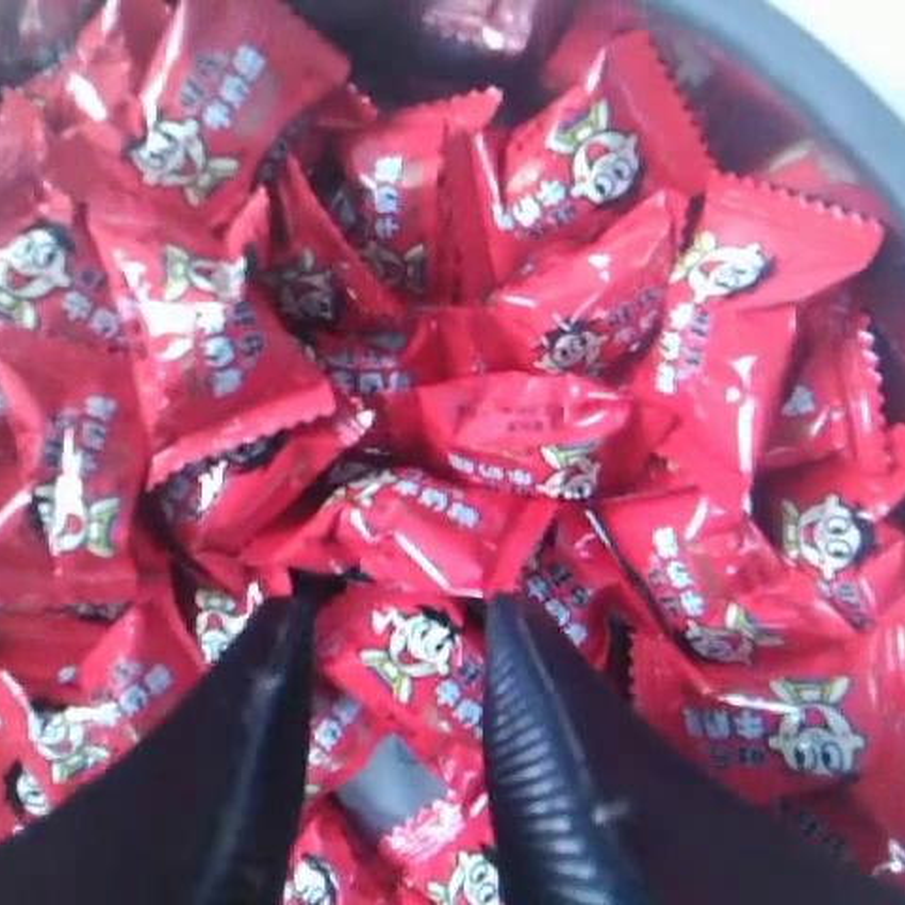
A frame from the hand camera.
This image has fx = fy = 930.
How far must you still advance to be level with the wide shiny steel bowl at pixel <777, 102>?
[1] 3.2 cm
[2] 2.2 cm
1
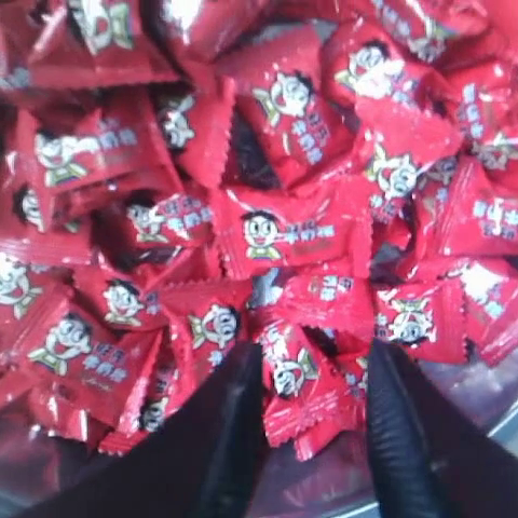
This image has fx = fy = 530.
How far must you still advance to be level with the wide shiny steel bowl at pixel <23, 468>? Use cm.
1.7 cm.
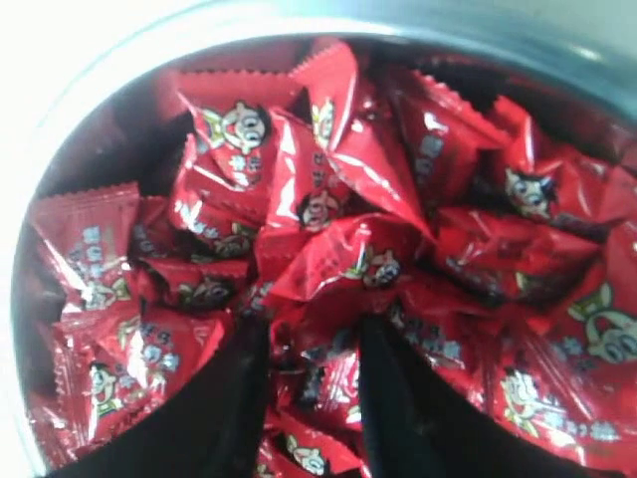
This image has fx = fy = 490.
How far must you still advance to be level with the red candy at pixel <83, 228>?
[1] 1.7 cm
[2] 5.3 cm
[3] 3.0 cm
3
